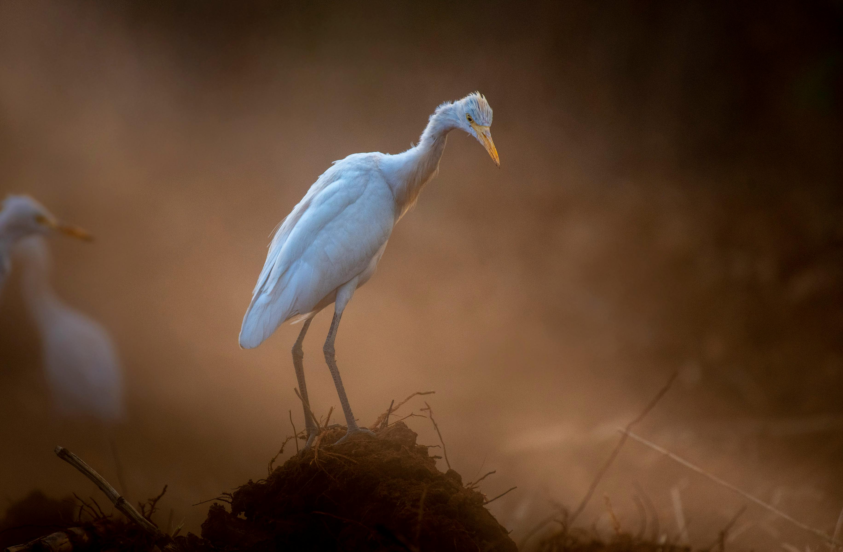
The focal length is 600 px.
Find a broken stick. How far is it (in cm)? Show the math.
Position in the image: (111, 494)
Opposite edges: (56, 447), (170, 541)
Size in the image = √((170 − 56)² + (541 − 447)²) = 148 px
Actual size ≈ 18.1 cm
Depth = focal length × actual size ÷ size in the image = 600 × 18.1 ÷ 148 = 73.4 cm
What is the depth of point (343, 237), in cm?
102.4
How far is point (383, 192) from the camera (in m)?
1.084
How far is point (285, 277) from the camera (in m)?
1.023
